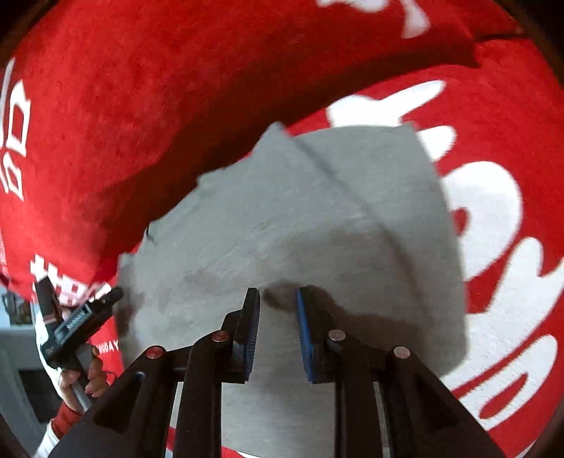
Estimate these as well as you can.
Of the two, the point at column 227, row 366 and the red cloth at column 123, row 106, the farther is the red cloth at column 123, row 106.
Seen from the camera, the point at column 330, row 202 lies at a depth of 13.7 cm.
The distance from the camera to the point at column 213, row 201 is 19.5 cm.
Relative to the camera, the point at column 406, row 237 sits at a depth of 11.1 cm.
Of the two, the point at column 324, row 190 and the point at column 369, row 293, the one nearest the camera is the point at column 369, row 293.
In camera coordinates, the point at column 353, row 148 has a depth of 13.5 cm.
